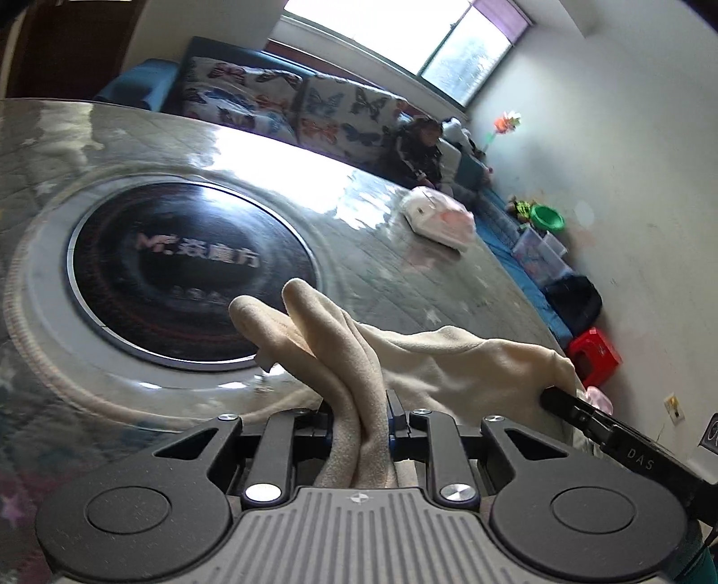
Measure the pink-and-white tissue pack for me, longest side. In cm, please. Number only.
13.9
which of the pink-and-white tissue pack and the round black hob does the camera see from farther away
pink-and-white tissue pack
